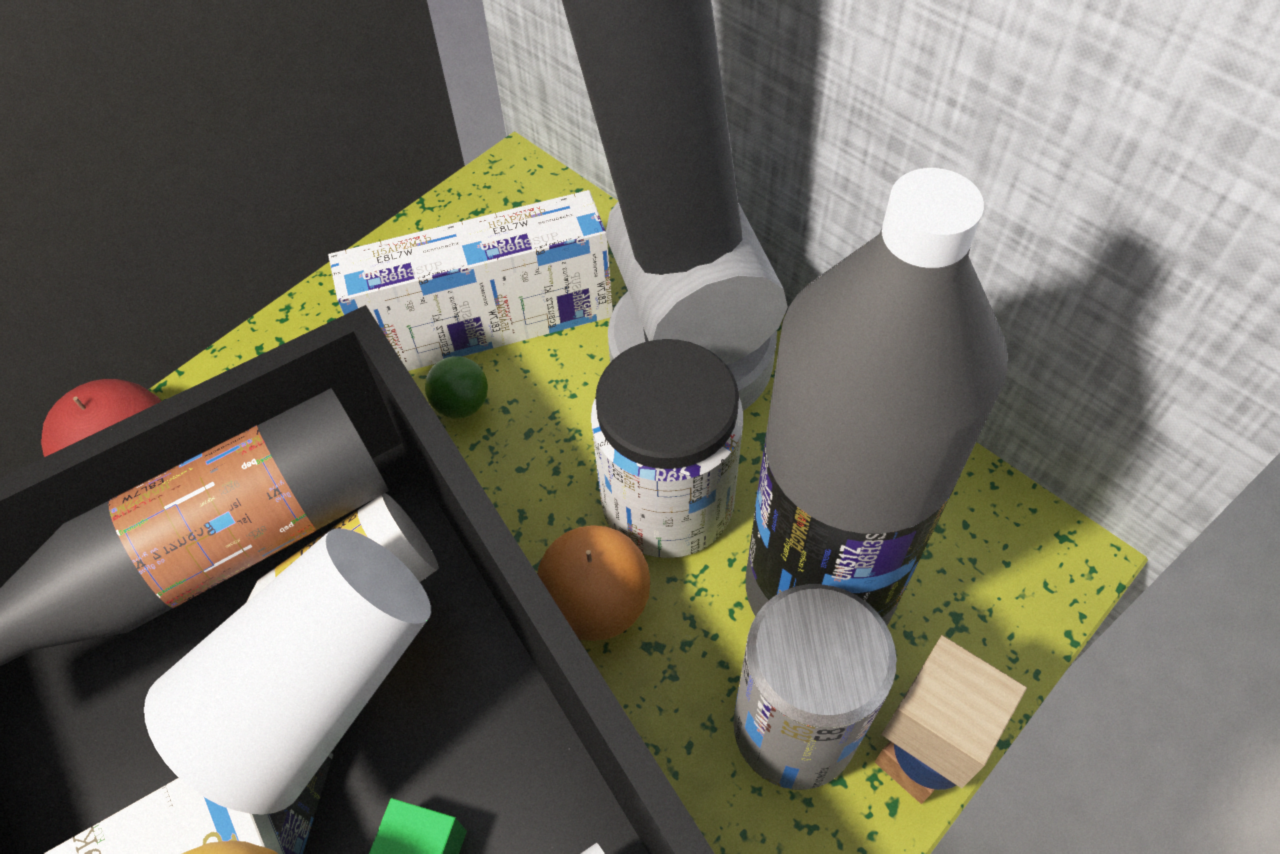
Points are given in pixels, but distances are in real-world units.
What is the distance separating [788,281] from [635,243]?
0.508 feet

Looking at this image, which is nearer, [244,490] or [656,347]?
[244,490]

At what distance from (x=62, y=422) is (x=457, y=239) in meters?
0.25

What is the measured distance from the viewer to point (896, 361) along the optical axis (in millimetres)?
363

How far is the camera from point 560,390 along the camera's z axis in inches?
26.62

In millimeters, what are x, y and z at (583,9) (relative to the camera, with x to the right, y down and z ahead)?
(-23, -172, 422)

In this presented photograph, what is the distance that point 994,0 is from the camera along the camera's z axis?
0.44 meters

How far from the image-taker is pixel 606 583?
541mm

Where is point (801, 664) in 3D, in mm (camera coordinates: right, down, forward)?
(71, 104, 447)

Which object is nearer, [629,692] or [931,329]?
[931,329]

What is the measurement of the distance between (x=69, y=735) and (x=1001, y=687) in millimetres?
488

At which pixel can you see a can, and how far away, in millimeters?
(811, 684), 442 millimeters

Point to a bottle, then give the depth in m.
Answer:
(877, 402), 0.372 m

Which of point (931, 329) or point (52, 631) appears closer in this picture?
point (931, 329)

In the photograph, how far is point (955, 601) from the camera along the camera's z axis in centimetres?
59.0

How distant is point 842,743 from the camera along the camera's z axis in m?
0.46

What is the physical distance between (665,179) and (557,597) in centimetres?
22.4

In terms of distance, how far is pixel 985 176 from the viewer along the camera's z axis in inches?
19.80

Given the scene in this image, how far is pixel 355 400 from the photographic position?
59.8 centimetres
